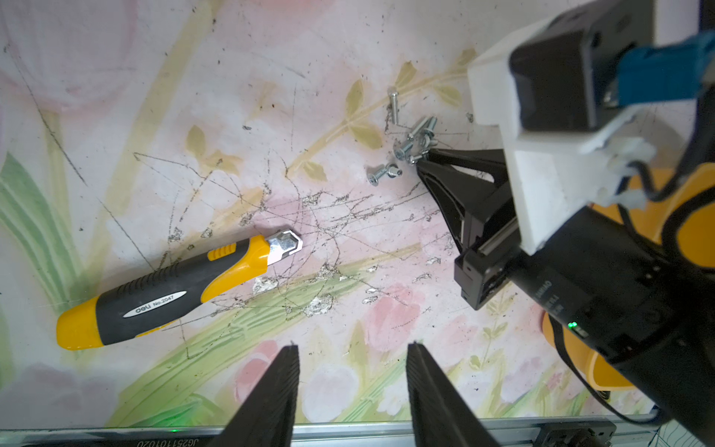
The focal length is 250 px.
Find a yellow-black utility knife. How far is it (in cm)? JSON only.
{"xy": [130, 311], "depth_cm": 16.3}
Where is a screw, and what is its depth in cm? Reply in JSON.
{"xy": [393, 94], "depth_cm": 19.8}
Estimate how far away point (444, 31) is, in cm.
19.8
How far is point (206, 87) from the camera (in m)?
0.163
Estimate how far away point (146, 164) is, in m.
0.164
